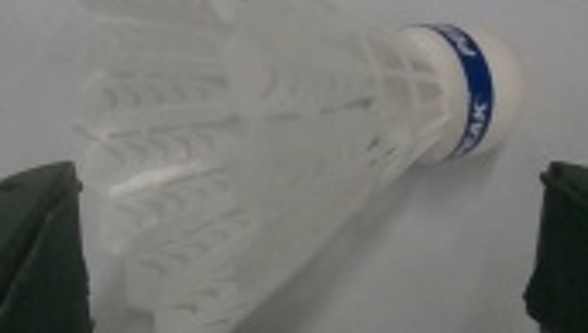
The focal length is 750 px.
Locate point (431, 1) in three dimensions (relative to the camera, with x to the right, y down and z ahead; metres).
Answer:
(0.031, -0.037, 0.171)

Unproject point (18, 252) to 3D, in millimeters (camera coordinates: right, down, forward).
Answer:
(-29, 9, 75)

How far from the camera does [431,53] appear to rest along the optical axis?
0.13 m

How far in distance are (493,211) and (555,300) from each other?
0.06m

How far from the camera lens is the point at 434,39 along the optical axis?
136 millimetres

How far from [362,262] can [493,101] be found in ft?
0.13

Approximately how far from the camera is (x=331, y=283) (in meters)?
0.14

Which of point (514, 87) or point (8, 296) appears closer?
point (8, 296)

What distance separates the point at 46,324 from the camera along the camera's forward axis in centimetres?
8.2

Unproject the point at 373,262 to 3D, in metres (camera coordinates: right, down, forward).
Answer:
(0.015, 0.019, 0.146)

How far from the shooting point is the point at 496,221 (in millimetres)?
155

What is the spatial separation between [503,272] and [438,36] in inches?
1.96

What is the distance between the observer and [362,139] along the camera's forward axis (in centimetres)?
12.0

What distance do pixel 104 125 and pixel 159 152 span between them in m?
0.01

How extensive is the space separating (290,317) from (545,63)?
0.272ft

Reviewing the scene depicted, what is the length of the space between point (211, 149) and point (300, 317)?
0.04 m

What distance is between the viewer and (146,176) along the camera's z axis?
5.59 inches

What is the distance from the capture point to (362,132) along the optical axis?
11.9 cm

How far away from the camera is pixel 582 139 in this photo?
167 millimetres
